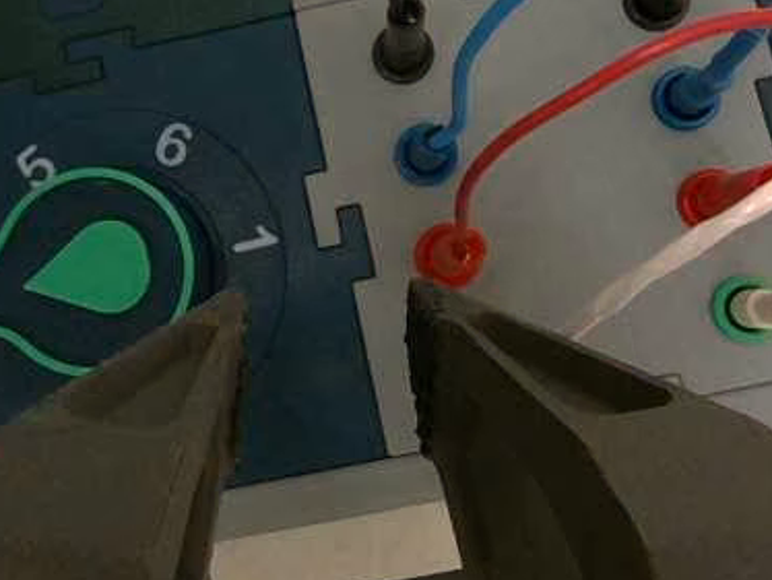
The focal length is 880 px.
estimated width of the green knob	2.0 cm.
